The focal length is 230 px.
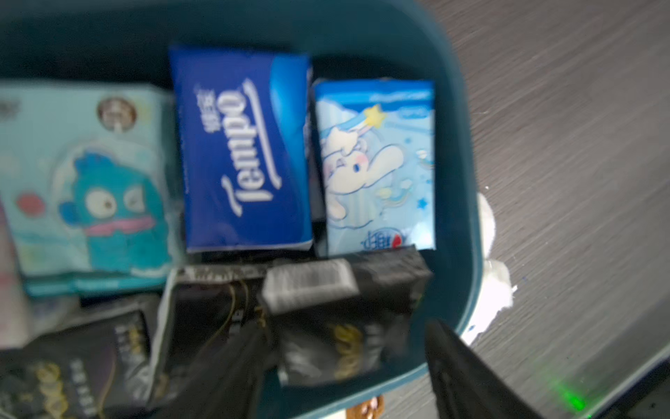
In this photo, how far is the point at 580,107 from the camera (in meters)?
0.191

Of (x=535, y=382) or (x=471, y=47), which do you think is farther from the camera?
(x=535, y=382)

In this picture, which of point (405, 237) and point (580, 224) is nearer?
point (405, 237)

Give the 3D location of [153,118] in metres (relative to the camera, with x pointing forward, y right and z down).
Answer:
(0.084, -0.067, -0.028)

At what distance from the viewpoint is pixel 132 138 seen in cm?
8.2

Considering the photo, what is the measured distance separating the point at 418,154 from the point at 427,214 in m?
0.025

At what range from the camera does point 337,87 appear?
0.095 meters

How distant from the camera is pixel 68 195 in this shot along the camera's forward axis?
3.14 inches

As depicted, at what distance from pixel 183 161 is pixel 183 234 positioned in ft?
0.089

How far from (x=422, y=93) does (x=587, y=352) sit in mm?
296

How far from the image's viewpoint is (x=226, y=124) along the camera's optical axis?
8.8cm

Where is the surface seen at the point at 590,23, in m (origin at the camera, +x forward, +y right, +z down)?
(0.184, 0.199, -0.133)

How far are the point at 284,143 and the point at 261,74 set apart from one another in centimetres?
2.6

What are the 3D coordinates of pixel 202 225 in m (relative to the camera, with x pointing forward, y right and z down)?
(0.089, -0.052, 0.008)

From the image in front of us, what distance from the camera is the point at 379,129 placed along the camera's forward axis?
98 millimetres

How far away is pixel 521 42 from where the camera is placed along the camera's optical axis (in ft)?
0.572

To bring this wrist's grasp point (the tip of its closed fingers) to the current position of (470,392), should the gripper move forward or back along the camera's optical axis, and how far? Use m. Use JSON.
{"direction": "back", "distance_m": 0.029}

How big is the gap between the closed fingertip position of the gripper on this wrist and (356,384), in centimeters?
2.3

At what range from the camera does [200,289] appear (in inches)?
3.54

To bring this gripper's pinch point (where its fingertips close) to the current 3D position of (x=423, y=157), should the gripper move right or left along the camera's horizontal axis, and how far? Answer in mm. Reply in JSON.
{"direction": "right", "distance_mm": 36}

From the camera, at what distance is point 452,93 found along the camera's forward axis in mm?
98

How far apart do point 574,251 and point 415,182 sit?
20.9 centimetres

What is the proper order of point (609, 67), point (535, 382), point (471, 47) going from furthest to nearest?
point (535, 382), point (609, 67), point (471, 47)

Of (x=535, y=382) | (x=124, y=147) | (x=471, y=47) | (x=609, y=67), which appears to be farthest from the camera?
(x=535, y=382)

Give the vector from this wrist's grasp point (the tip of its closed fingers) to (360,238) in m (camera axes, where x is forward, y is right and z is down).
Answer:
(0.005, 0.009, -0.036)

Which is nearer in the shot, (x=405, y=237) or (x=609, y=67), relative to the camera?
(x=405, y=237)

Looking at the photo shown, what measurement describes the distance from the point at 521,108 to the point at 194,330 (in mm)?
243
